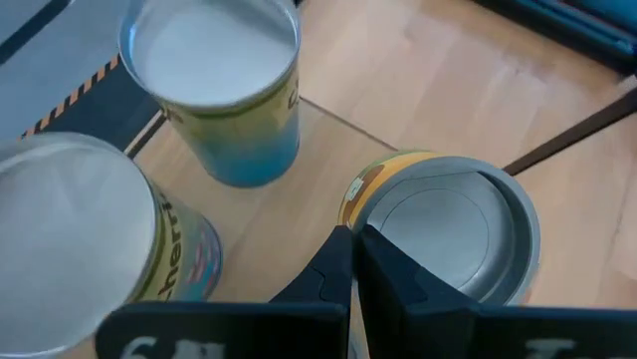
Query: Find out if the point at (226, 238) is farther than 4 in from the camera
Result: yes
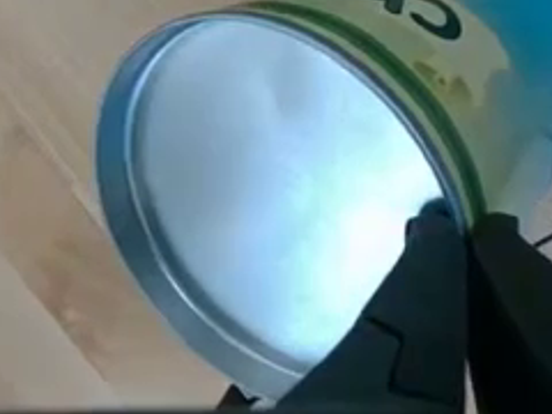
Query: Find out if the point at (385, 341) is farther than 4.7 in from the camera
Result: no
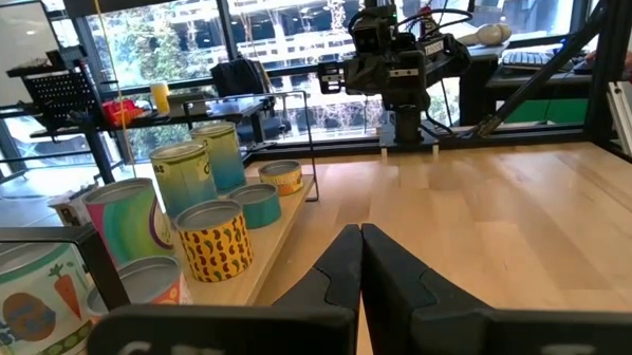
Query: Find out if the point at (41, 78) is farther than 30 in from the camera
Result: yes
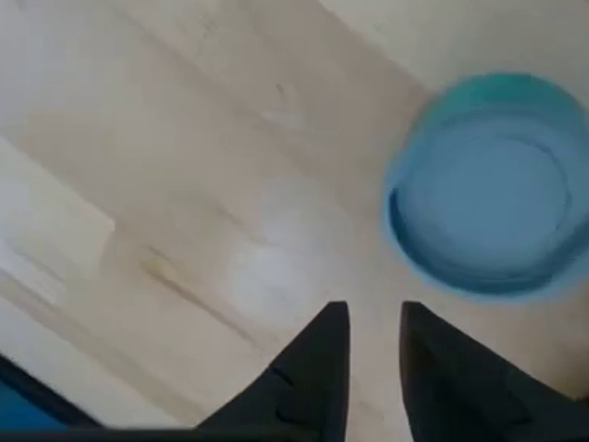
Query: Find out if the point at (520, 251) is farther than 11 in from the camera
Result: no
